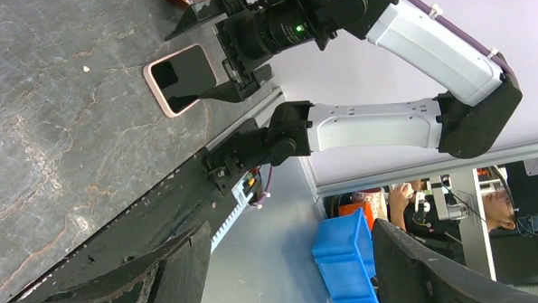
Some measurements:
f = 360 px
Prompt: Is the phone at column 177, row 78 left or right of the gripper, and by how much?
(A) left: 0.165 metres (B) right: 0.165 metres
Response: (A)

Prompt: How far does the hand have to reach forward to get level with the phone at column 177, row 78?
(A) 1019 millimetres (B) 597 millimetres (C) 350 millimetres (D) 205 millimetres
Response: (C)

